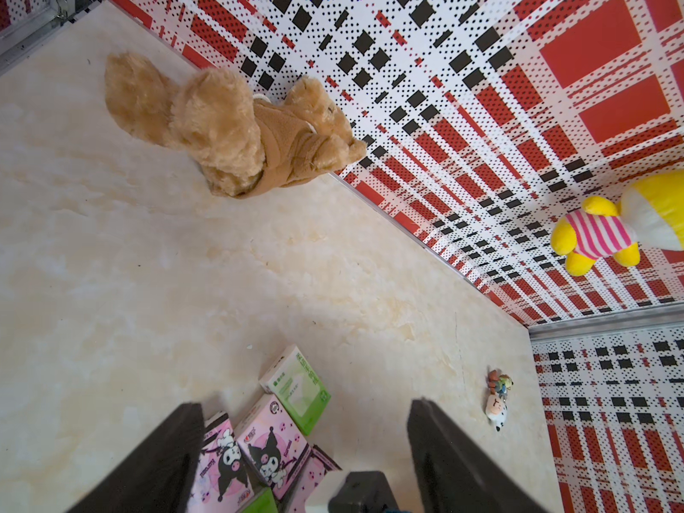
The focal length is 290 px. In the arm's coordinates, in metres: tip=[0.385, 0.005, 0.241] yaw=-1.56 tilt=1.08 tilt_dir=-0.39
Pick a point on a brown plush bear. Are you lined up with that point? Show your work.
Brown plush bear: pixel (259, 146)
Where the gripper would land if lowered vertically: (158, 414)
Offset right in the image ≈ 0.024 m
Offset up in the image ≈ 0.223 m
Image right, in the arm's axes = (cos(yaw), sin(yaw)) = (cos(-1.56), sin(-1.56)) = (0.011, -1.000)
Image up, in the arm's axes = (-sin(yaw), cos(yaw)) = (1.000, 0.011)
Move = offset right × image right + offset up × image up = 0.024 × (0.011, -1.000) + 0.223 × (1.000, 0.011) = (0.223, -0.022) m
Goal = tip + move = (0.385, 0.005) + (0.223, -0.022) = (0.608, -0.017) m
Distance to move = √(0.223² + (-0.022)²) = 0.224 m
Lined up (within 0.02 m)? 0.224 ≥ 0.02, so no
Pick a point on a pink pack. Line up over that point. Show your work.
Pink pack: pixel (273, 444)
Where the gripper would land if lowered vertically: (158, 414)
Offset right in the image ≈ 0.106 m
Offset up in the image ≈ -0.026 m
Image right, in the arm's axes = (cos(yaw), sin(yaw)) = (cos(-1.56), sin(-1.56)) = (0.011, -1.000)
Image up, in the arm's axes = (-sin(yaw), cos(yaw)) = (1.000, 0.011)
Move = offset right × image right + offset up × image up = 0.106 × (0.011, -1.000) + (-0.026) × (1.000, 0.011) = (-0.025, -0.106) m
Goal = tip + move = (0.385, 0.005) + (-0.025, -0.106) = (0.360, -0.101) m
Distance to move = √((-0.025)² + (-0.106)²) = 0.109 m
Lined up to begin with (within 0.02 m)? 0.109 ≥ 0.02, so no
